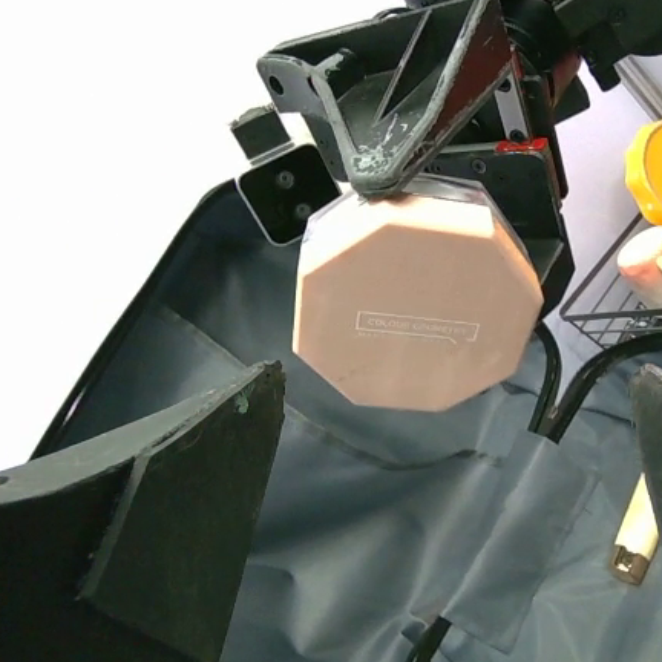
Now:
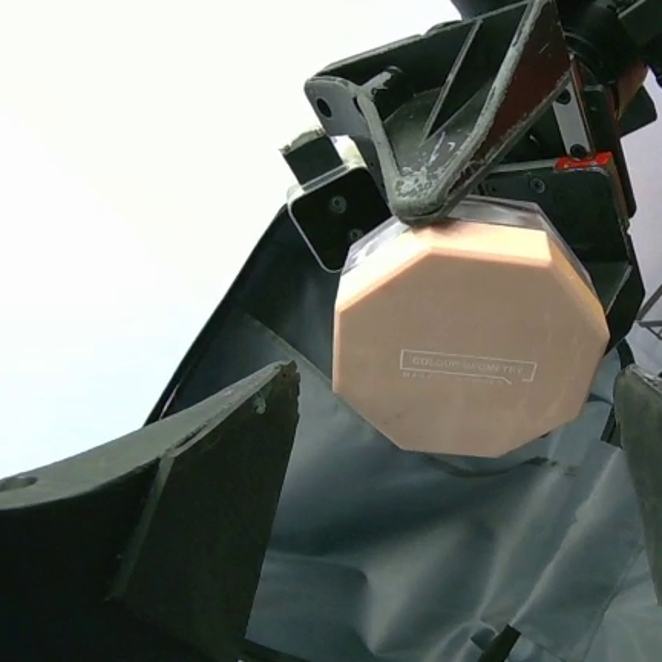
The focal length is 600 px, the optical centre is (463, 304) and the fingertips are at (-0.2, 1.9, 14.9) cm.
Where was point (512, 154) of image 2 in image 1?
[458, 136]
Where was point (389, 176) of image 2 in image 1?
[347, 153]
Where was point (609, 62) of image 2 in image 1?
[545, 52]
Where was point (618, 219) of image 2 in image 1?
[552, 199]
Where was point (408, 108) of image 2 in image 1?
[359, 89]
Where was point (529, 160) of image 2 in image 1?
[472, 142]
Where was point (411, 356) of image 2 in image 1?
[366, 317]
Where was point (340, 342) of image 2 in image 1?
[301, 305]
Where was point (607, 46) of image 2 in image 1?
[544, 37]
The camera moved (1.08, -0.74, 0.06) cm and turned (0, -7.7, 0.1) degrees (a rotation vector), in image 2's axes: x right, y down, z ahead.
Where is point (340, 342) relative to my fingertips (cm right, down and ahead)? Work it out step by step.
In image 1: (301, 305)
Lens distortion: small
With the camera's turn undone = (301, 305) rotated by (0, 7.7, -0.1) degrees = (385, 305)
Disparity in x = 385 - 340 = 45 px
Pixels from centre = 385 - 463 = -78 px
Depth = (focal length · move right - pixels from centre · move ahead) / disparity = (600 · 1.08 - (-78) · 0.06) / 45 = (648 - (-4.68)) / 45 = 652.68 / 45 = 14.5 cm
Right of the camera = (x - centre x) · depth / focal length = (340 - 463) · 14.5 / 600 = -3.0 cm
Down from the camera = (y - centre y) · depth / focal length = (342 - 304) · 14.5 / 600 = 0.9 cm
Offset = (right, down, depth) - fingertips = (-3.0, 0.9, 14.5) - (-0.2, 1.9, 14.9) = (-2.8, -1.0, -0.4) cm
Is that point where the fingertips would close? maybe
